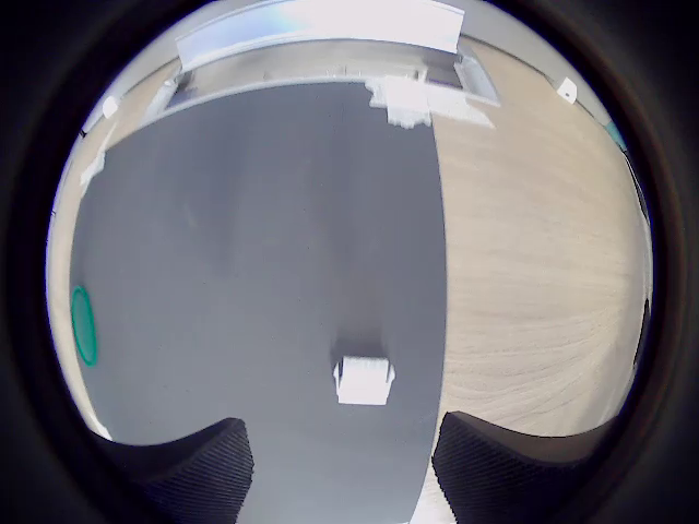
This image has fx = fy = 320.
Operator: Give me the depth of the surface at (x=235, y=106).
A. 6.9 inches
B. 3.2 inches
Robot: A
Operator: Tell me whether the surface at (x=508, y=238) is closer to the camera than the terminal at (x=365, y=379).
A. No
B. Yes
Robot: A
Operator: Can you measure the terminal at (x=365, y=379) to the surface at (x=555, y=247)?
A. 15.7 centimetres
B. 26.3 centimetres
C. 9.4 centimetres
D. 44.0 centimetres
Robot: A
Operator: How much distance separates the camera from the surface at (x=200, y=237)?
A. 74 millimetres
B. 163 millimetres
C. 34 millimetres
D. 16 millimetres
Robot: B
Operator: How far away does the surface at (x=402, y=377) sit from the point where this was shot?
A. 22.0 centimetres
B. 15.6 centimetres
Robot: B
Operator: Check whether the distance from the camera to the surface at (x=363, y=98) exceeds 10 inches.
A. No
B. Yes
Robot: A
